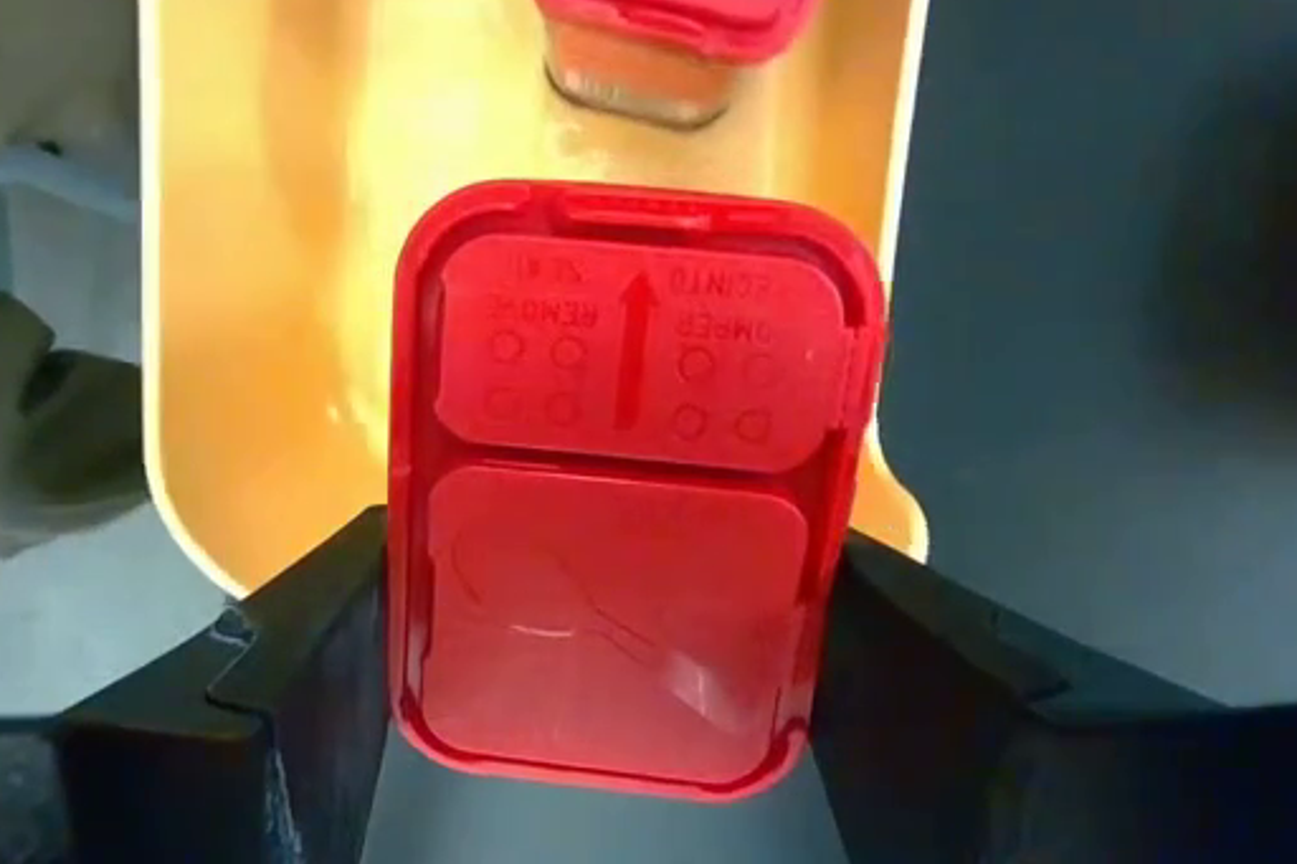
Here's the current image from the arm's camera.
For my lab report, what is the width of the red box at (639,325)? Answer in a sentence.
The real width of the red box at (639,325) is roughly 47 millimetres.
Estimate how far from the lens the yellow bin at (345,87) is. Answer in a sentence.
The distance between the lens and the yellow bin at (345,87) is 207 millimetres.
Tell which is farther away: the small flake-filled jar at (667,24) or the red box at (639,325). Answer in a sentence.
Of the pair the small flake-filled jar at (667,24) and the red box at (639,325), the one farther out is the small flake-filled jar.
